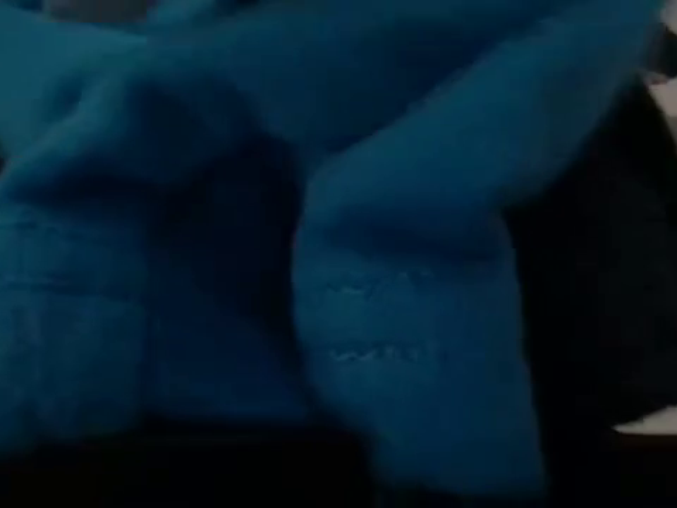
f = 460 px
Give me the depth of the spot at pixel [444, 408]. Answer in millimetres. about 60mm
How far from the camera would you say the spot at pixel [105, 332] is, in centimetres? about 6.6cm
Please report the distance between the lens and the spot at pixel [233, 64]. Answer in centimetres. about 6.8cm
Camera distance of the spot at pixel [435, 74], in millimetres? about 66mm
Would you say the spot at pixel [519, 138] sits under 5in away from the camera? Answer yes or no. yes
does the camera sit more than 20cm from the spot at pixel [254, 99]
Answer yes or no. no
